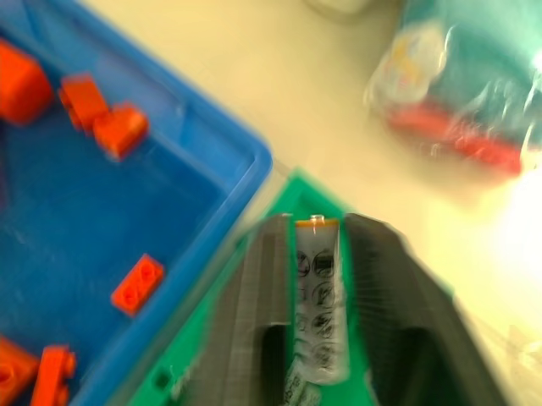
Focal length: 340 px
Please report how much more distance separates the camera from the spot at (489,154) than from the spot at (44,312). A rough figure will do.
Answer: 141 mm
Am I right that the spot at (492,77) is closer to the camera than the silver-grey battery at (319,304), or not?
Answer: no
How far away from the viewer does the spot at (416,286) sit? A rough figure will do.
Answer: 66 mm
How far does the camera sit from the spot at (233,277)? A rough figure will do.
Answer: 71 mm
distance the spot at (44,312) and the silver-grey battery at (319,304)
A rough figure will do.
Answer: 166 mm
